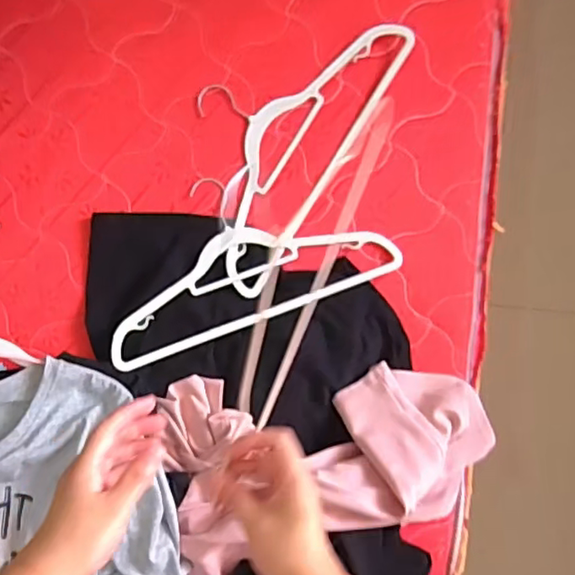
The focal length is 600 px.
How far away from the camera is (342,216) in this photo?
0.865 m

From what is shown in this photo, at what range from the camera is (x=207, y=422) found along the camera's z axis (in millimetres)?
750

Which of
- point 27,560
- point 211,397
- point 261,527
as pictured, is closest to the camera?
point 27,560

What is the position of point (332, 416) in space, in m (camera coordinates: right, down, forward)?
(0.056, 0.175, 0.793)

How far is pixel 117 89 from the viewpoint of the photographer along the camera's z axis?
2.778 feet

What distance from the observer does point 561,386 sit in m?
1.491

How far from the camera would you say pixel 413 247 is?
2.870ft

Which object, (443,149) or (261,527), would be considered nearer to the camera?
(261,527)

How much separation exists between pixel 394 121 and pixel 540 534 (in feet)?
3.406

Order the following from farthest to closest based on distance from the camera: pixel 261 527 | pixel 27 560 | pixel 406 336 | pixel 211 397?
1. pixel 406 336
2. pixel 211 397
3. pixel 261 527
4. pixel 27 560

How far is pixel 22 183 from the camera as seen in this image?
79.8 centimetres

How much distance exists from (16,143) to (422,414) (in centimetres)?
64.0

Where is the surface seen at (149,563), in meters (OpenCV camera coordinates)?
(-0.167, 0.335, 0.668)

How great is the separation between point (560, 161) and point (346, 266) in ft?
3.147

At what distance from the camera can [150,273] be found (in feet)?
2.633

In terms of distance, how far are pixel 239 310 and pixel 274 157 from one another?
20.9 centimetres

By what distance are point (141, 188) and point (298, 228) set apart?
0.713 ft

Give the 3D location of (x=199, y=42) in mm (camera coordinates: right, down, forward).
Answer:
(-126, -314, 874)

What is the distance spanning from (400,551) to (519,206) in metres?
1.084

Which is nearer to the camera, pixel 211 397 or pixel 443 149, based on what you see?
pixel 211 397

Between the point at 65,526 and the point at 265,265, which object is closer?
the point at 65,526

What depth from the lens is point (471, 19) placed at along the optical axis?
0.930 m

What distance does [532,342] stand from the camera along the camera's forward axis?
1545 millimetres
